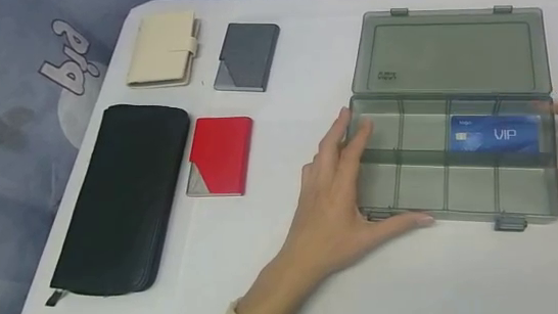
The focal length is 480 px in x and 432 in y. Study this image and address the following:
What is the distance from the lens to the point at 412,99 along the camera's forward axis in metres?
0.489

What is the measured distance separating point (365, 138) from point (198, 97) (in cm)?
23.5

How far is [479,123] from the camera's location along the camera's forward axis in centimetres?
46.4

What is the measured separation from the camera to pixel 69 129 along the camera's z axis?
64.2 cm

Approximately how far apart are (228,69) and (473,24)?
28.7 cm

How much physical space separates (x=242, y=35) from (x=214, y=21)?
0.179ft

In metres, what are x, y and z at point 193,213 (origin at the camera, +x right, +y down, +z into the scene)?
(-0.087, 0.065, 0.529)

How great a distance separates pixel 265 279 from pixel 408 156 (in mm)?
190

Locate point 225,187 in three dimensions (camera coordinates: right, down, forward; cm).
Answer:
(-5.5, 3.6, 52.5)

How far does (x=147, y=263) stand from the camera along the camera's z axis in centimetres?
50.5

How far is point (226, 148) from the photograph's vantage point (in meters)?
0.541

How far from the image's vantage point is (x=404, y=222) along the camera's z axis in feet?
1.375

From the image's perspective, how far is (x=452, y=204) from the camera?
1.448ft

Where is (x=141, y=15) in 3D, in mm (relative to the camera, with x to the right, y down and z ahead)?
(-173, -202, 655)

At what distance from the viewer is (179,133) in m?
0.558

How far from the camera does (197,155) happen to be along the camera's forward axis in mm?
548
